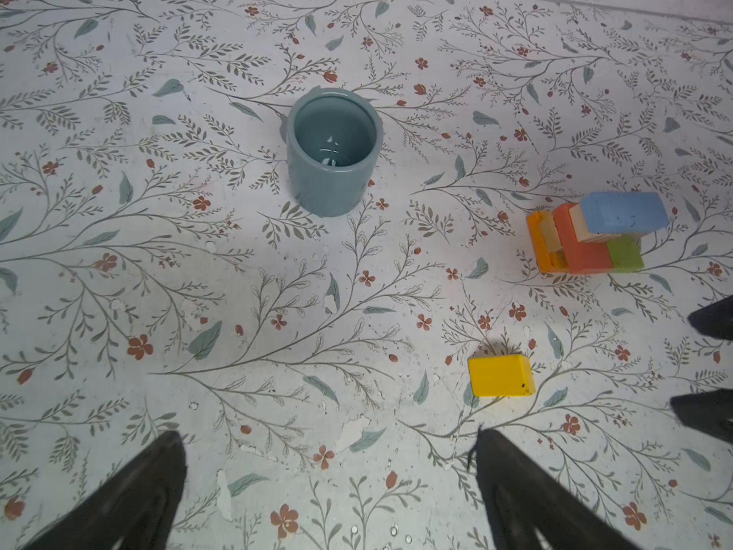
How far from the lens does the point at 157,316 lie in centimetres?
23.8

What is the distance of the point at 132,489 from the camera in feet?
0.217

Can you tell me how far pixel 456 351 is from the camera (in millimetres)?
285

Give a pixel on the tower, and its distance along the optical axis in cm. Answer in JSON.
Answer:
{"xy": [596, 239], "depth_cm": 28.9}

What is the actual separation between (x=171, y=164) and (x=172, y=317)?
14.0cm

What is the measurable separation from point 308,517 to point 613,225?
314mm

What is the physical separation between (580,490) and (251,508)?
0.856 feet

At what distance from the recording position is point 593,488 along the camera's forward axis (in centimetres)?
27.5

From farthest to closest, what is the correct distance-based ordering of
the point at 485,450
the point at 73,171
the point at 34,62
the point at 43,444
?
the point at 34,62, the point at 73,171, the point at 43,444, the point at 485,450

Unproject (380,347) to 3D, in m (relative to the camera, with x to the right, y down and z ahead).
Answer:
(0.010, 0.059, 0.271)

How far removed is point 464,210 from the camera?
33.4 centimetres

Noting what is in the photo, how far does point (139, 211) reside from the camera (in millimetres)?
259

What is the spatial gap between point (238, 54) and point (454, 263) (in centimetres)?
32.0

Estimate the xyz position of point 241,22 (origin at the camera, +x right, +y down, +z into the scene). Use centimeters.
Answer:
(-14.8, -28.0, 35.0)

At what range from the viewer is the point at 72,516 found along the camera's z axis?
0.059 m

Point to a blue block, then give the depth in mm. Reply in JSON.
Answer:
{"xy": [624, 212], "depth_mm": 272}

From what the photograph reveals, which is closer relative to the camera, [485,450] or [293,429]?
[485,450]

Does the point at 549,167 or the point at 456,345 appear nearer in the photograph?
the point at 456,345

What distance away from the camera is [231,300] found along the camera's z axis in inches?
10.01
